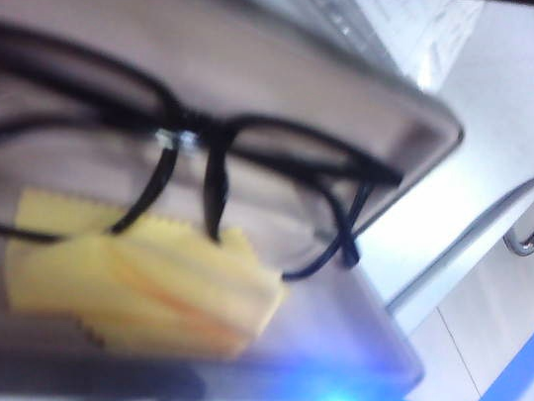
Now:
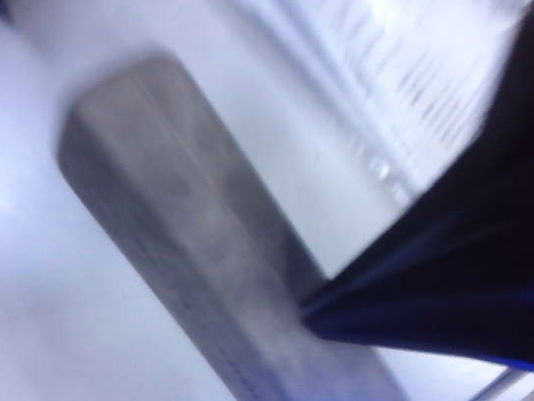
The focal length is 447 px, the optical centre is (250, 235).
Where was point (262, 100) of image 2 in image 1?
out of view
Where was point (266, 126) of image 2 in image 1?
out of view
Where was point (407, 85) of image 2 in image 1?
out of view
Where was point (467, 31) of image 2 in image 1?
out of view
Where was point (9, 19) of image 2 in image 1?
out of view
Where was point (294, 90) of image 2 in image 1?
out of view
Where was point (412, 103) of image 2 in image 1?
out of view
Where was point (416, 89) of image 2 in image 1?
out of view
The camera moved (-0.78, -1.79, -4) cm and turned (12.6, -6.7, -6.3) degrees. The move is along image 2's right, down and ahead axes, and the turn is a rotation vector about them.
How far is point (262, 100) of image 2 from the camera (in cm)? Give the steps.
Same point in image 1: out of view, so can't triangulate
Depth ~ 19.7 cm
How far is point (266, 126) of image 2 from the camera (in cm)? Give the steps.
Same point in image 1: out of view, so can't triangulate
Depth ~ 19.8 cm
